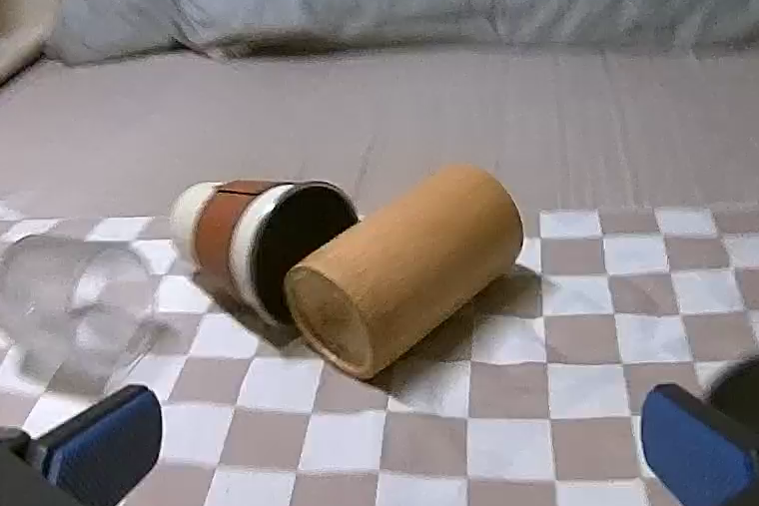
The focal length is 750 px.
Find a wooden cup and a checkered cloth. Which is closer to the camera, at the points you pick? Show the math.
Wooden cup: pixel (410, 263), depth: about 36.5 cm
Checkered cloth: pixel (488, 466), depth: about 31.8 cm
Comparison: 31.8 < 36.5
Closer to the camera: checkered cloth
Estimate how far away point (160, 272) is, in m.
0.467
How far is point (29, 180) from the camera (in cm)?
71.9
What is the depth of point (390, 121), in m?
0.837
